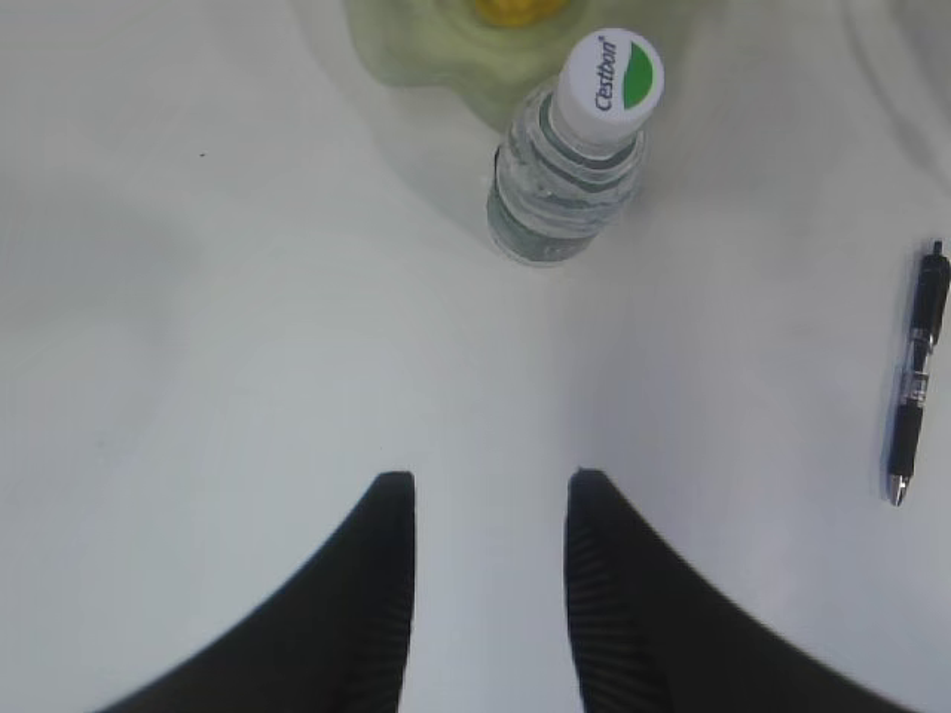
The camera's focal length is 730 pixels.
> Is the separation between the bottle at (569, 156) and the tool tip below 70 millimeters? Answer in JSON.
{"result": false}
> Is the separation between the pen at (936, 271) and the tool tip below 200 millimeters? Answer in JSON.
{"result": false}
